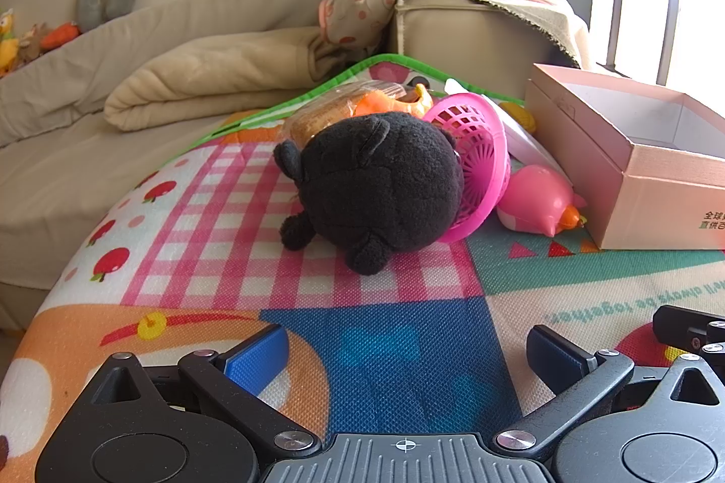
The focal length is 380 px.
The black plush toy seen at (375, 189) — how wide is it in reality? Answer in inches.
3.1 inches wide.
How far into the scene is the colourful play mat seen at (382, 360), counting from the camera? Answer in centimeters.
The depth is 14.8 centimeters.
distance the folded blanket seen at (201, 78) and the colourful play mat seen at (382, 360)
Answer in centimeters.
About 60.9 centimeters apart.
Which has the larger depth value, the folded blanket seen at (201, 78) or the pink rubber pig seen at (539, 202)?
The folded blanket is the farther one.
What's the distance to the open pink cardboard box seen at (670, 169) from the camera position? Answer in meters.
Roughly 0.166 meters.
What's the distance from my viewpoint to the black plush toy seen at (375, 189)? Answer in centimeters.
Around 15.5 centimeters.
